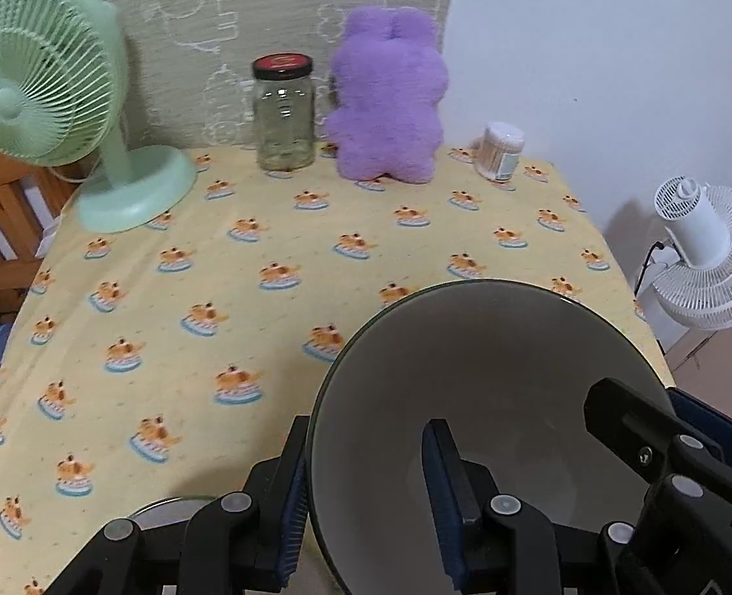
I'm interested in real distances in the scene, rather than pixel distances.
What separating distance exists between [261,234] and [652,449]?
0.391 m

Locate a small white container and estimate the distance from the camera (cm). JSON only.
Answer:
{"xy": [501, 151], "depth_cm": 47.2}

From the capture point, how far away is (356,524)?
0.094 m

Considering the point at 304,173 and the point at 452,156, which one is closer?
the point at 304,173

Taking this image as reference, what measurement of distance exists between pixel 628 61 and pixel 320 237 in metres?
0.547

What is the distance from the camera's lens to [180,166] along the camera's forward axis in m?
0.453

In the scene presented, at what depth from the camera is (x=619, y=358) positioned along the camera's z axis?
4.70 inches

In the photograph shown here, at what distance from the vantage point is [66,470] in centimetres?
22.9

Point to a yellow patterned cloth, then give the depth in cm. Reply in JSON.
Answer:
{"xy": [268, 274], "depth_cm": 37.2}

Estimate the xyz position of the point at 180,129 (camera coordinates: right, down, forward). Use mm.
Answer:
(-267, -247, 498)

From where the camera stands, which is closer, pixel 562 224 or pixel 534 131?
pixel 562 224

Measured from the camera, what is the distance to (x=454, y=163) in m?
0.526

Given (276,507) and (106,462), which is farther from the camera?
(106,462)

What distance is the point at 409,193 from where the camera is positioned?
46.8 centimetres

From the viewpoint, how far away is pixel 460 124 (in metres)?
0.539

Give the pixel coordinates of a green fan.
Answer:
(41, 100)

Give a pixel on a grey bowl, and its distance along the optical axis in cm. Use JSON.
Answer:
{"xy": [494, 391], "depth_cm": 13.7}

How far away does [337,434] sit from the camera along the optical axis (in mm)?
103

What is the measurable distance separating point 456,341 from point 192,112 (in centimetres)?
52.4

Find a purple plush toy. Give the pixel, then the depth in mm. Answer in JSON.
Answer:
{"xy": [387, 96], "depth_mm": 404}

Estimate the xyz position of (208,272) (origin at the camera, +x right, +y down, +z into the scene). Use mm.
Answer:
(-154, -26, 368)

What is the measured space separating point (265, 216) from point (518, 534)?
1.344 ft

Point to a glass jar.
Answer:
(284,115)
